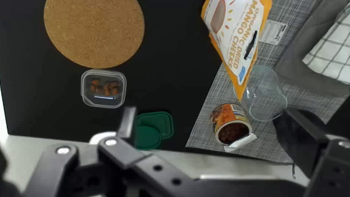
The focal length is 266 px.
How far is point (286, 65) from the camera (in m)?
0.549
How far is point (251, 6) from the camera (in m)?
0.362
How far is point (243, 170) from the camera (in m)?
0.715
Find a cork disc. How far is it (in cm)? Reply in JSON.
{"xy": [94, 21], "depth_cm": 49.3}
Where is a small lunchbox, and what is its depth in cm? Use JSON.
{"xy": [86, 95], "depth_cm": 59.4}
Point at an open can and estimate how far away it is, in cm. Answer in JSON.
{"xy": [227, 119], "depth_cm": 57.6}
